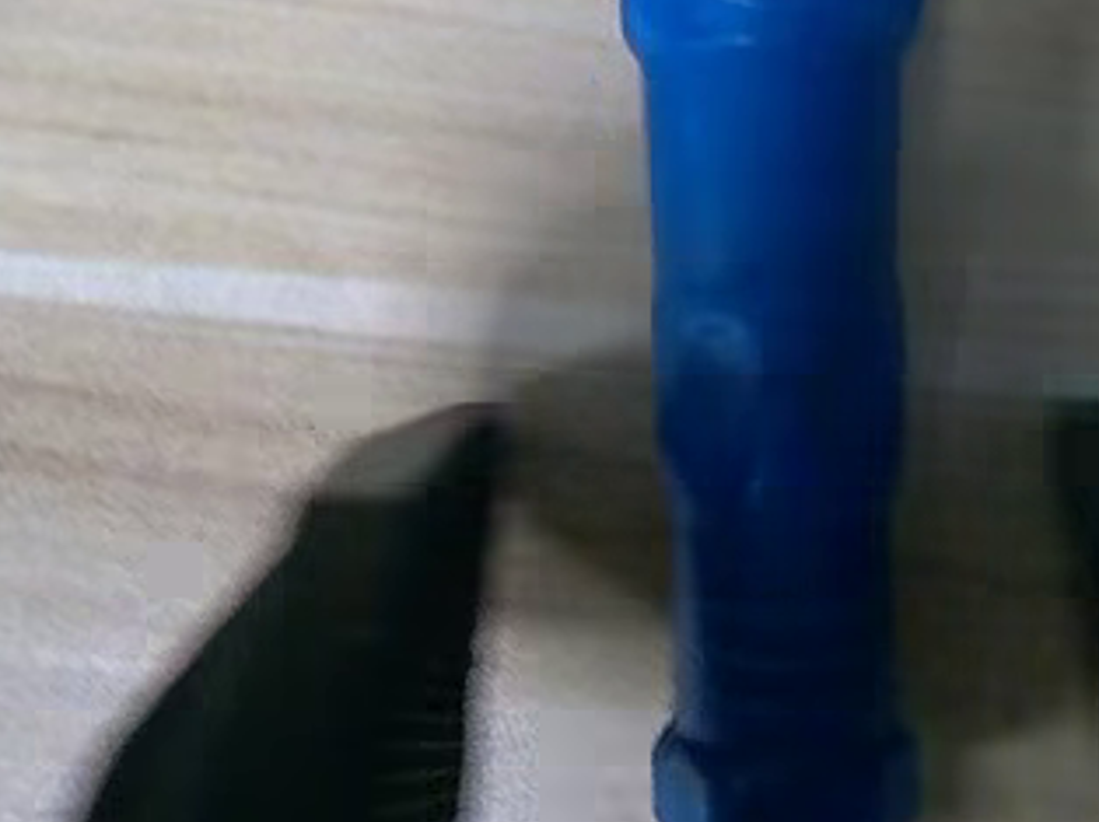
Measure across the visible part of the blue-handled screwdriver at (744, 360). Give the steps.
Real span ≈ 1.6 cm
Endpoints: (659, 360), (901, 360)
Span in pixels = 901 - 659 = 242 px
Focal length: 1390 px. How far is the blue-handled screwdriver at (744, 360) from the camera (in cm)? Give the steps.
Depth = focal length * real span / span in pixels = 1390 * 1.6 / 242 = 9.2 cm
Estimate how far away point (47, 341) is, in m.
0.107
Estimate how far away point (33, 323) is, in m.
0.107
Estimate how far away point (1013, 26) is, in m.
0.102
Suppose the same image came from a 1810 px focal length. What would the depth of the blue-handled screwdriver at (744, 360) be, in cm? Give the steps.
Depth = focal length * real span / span in pixels = 1810 * 1.6 / 242 = 12.0 cm
